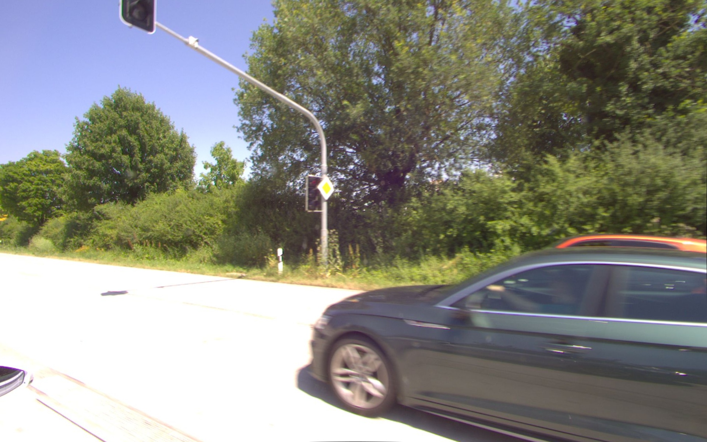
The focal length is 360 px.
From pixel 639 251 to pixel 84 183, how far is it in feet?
119

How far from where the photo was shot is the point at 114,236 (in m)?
26.8

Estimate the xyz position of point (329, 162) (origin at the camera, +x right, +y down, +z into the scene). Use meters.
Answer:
(-1.22, -3.11, 17.93)

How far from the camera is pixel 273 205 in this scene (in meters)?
21.0

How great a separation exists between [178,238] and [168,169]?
14.1m

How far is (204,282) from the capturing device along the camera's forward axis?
11808 millimetres

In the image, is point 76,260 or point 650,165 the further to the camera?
point 76,260

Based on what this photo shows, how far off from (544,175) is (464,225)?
3779mm

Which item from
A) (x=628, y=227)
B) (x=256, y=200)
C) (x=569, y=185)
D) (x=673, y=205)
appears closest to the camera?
(x=673, y=205)

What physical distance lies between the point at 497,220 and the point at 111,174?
3050cm

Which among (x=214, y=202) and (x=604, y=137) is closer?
(x=604, y=137)

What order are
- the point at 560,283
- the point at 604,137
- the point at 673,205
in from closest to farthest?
the point at 560,283 → the point at 673,205 → the point at 604,137

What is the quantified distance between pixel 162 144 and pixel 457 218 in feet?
96.9

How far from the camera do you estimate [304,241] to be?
1664cm

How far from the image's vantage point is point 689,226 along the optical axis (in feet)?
31.7

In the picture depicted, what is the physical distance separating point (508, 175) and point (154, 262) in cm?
1618

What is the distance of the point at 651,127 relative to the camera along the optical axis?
1235 cm

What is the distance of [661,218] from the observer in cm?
965

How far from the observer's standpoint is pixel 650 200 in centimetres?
994

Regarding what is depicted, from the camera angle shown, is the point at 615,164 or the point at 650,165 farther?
the point at 615,164

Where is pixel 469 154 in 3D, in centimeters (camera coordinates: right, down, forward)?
(406, -246, 1270)

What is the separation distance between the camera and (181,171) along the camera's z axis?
111ft

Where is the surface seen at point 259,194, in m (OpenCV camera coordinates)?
(-5.28, -1.77, 20.08)
